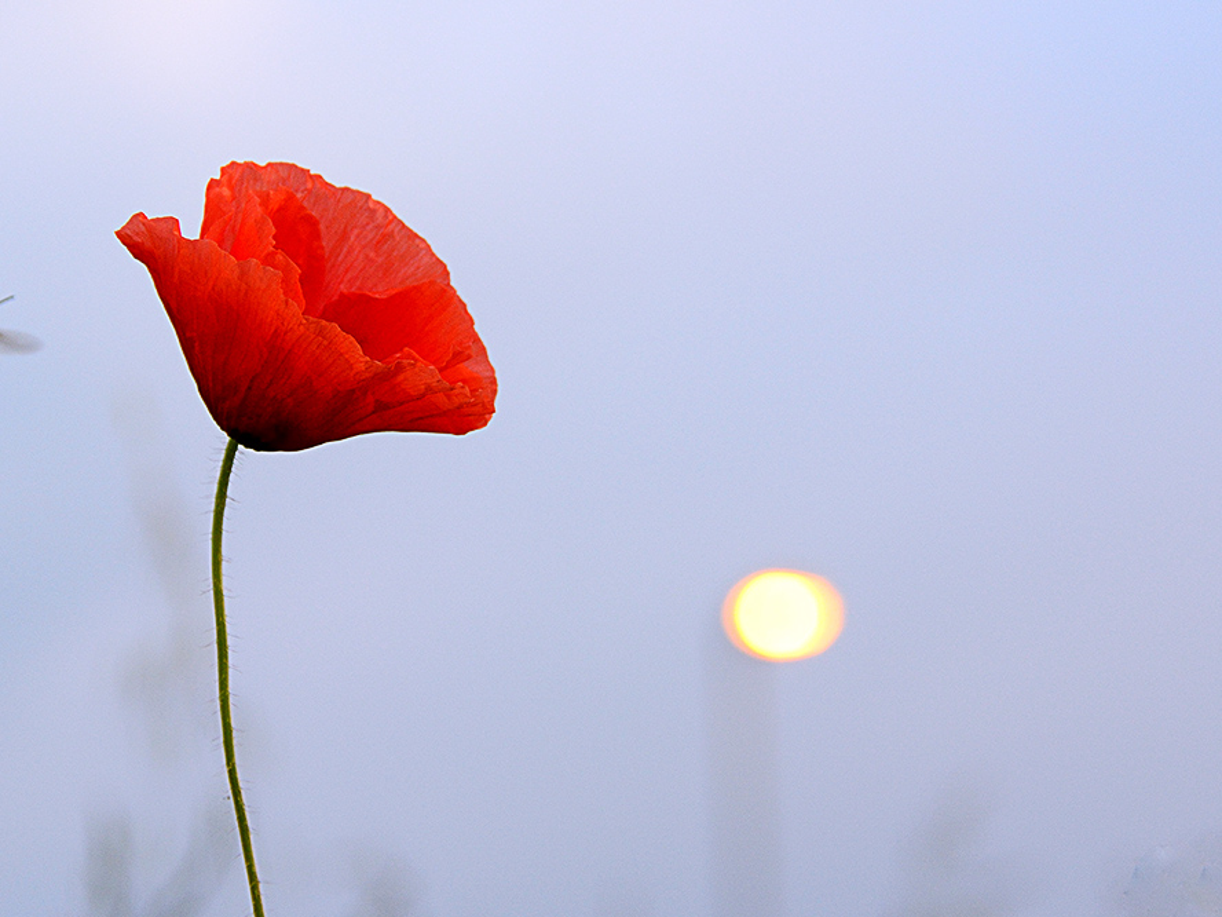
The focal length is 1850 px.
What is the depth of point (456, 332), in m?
0.335
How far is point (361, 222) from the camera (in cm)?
35.1
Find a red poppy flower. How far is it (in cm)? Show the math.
Pixel: (313, 314)
Edge pixels: (134, 215), (491, 413)
Apparent size = √((491 - 134)² + (413 - 215)²) = 408 px
Real size ≈ 7.0 cm
Distance from the camera = focal length · real size / apparent size = 1850 · 7.0 / 408 = 31.7 cm
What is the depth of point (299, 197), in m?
0.345
